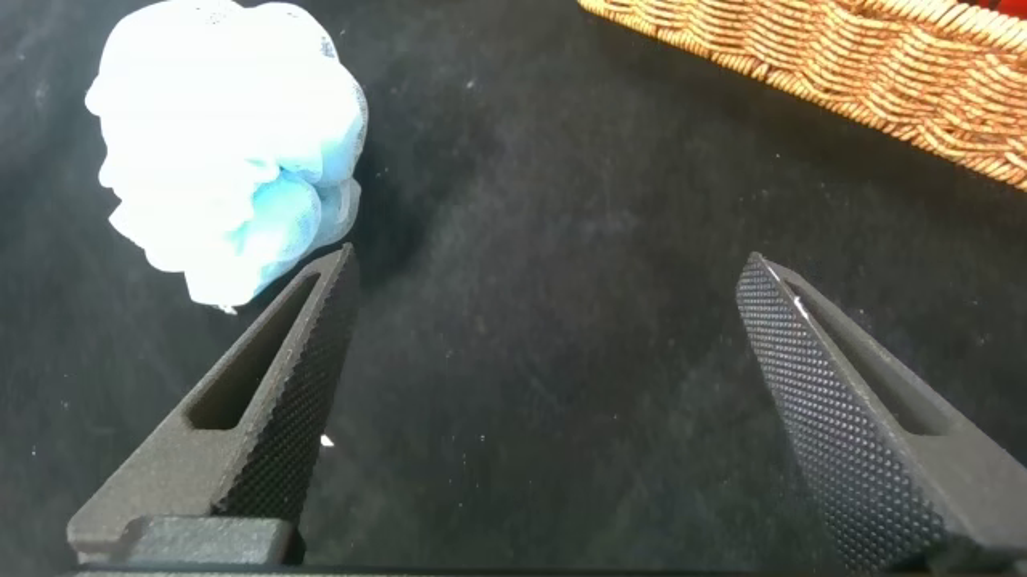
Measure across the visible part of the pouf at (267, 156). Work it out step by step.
Physical span ≈ 11.3 cm
Edges: (105, 156), (360, 156)
Apparent span = 360 - 105 = 255 px
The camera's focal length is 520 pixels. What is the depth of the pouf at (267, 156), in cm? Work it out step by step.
Depth = focal length * physical span / apparent span = 520 * 11.3 / 255 = 23.0 cm
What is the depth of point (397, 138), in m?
0.308
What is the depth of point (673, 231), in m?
0.241
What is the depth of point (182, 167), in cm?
22.3
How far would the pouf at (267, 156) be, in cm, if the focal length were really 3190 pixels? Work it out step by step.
Depth = focal length * physical span / apparent span = 3190 * 11.3 / 255 = 141.4 cm
